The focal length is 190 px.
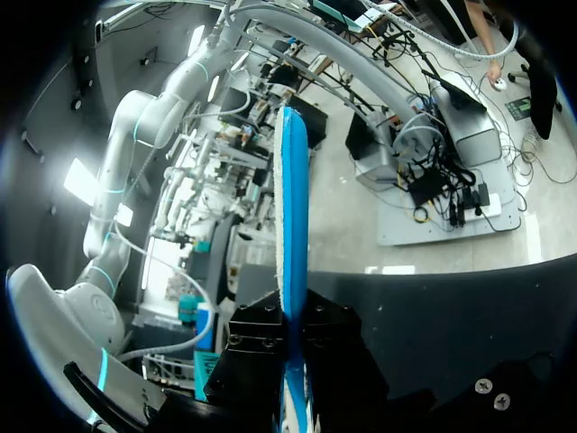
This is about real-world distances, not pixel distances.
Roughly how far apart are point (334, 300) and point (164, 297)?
5629mm

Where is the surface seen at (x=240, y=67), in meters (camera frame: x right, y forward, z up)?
(-1.468, 3.784, 4.231)

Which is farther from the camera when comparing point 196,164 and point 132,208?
point 132,208

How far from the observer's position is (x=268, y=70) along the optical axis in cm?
330.0

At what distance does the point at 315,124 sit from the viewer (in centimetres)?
195.5

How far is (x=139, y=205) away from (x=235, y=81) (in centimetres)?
437.5

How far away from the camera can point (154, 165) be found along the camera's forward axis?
398.0cm

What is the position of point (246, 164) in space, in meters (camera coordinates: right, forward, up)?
(-0.559, 2.138, 0.678)

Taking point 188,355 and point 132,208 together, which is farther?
point 132,208

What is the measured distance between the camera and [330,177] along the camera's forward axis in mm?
1718

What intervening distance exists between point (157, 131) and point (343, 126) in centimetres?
182.4

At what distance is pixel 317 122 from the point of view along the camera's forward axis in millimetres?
1981

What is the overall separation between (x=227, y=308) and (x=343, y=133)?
6.319ft

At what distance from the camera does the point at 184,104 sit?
0.358m

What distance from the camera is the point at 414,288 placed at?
17.8 cm

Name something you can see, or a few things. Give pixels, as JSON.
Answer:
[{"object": "insole", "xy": [291, 244]}]

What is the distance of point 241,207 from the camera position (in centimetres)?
343.9

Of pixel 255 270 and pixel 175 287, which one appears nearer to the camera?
pixel 255 270
